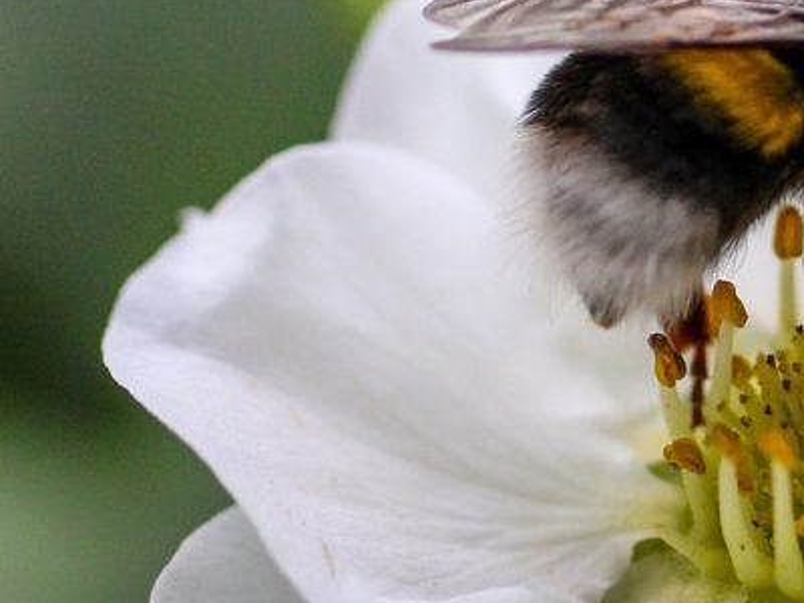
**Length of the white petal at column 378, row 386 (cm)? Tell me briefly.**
I'd guess 1.2 cm.

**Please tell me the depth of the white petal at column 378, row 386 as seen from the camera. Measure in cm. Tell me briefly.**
8.3 cm or so.

